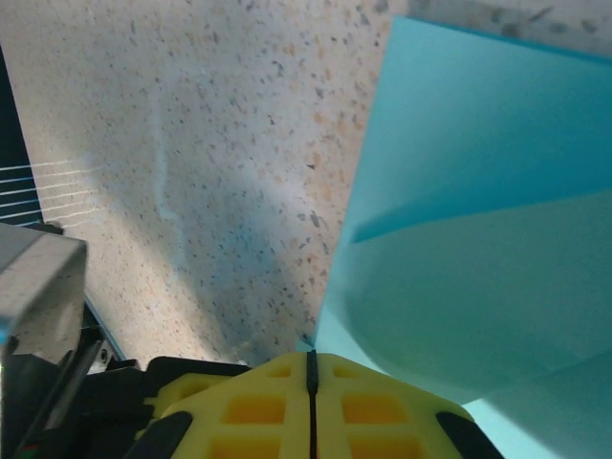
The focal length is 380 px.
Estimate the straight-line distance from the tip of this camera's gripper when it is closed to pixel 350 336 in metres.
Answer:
0.026

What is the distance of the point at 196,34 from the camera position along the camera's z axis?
136 mm

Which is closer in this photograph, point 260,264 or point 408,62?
point 408,62

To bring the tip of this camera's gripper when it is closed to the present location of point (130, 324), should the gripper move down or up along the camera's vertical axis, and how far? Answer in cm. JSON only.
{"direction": "down", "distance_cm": 4.4}

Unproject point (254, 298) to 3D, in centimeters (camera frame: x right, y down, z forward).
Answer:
(-2.2, 2.7, 15.4)

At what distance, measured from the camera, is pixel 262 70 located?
11.5 centimetres

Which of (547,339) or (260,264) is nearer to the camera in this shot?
(547,339)

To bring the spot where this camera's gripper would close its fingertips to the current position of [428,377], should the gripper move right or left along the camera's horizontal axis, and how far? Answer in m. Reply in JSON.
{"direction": "right", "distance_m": 0.030}

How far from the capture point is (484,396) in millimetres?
86

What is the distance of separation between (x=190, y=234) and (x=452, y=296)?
135mm

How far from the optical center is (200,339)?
0.211 meters

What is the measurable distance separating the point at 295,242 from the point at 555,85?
83 mm

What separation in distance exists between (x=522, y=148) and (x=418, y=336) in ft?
0.168

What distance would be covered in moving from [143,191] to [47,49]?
182 millimetres

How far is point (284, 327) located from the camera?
0.470 ft

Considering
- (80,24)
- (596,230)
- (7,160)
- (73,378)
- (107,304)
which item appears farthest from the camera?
(7,160)

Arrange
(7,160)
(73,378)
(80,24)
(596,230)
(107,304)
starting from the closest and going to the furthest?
(596,230)
(73,378)
(80,24)
(107,304)
(7,160)

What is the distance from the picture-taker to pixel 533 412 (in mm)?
79

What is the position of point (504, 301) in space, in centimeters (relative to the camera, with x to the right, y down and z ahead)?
(4.1, 1.4, 7.7)

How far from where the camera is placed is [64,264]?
0.092 metres

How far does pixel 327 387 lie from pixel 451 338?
35 mm

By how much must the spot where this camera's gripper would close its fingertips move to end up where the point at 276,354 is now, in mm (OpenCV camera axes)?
(-14, 15, 60)

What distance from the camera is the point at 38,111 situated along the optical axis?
379 millimetres

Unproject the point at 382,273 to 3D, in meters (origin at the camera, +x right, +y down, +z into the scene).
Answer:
(0.020, 0.011, 0.099)

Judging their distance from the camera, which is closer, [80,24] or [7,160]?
[80,24]

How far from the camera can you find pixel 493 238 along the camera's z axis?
76 millimetres

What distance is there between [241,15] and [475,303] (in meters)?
0.107
